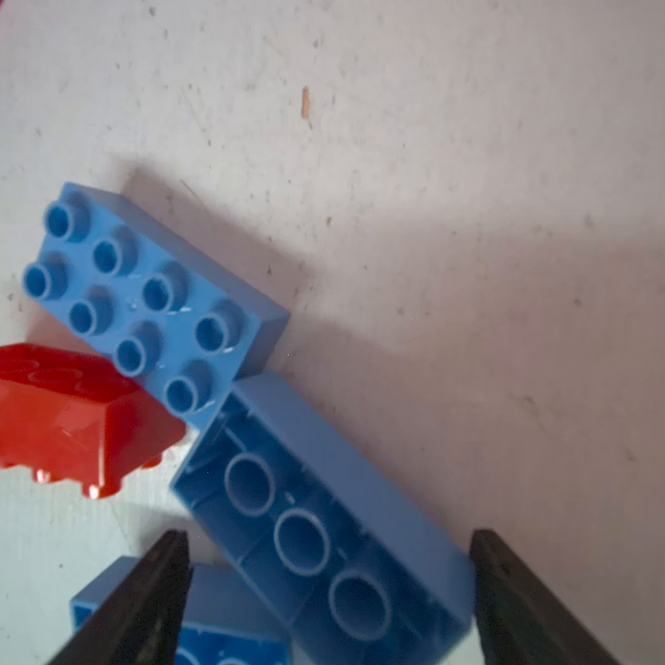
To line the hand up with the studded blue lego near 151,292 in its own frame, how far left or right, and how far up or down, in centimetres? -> 4.1 centimetres to the left / 4.6 centimetres up
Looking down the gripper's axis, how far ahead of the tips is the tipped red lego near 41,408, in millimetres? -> Roughly 20 millimetres
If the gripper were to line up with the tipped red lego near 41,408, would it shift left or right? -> Left
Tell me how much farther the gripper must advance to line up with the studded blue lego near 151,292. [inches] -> Roughly 1.3 inches
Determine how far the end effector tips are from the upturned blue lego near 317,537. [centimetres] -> Roughly 0.6 centimetres
